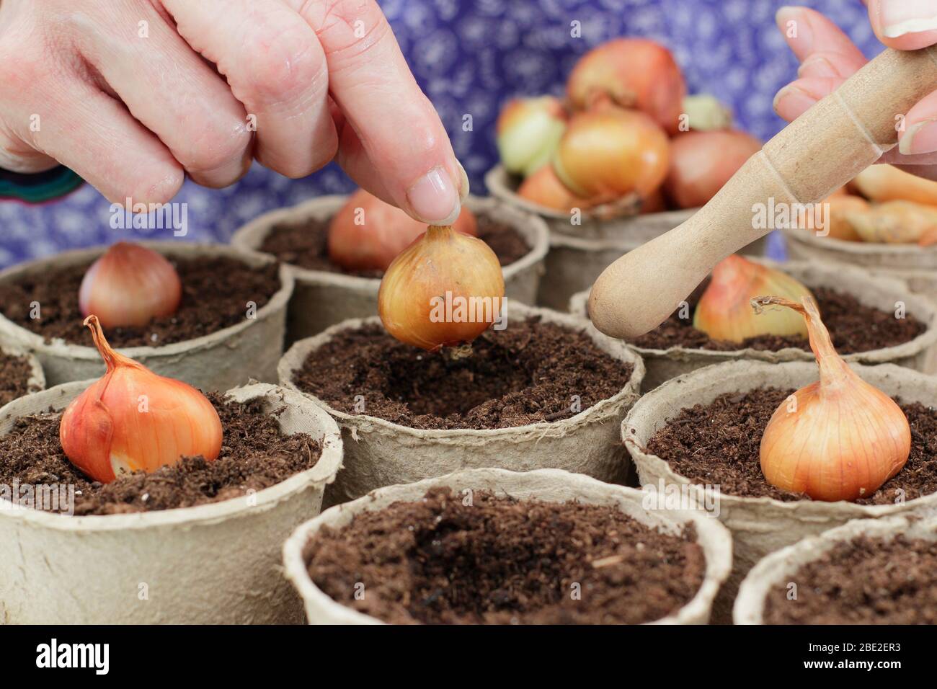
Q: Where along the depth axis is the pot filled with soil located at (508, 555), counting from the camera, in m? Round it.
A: 0.28 m
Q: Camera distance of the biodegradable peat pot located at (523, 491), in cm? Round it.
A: 30 cm
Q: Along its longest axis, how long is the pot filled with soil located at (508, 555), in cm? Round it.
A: 8 cm
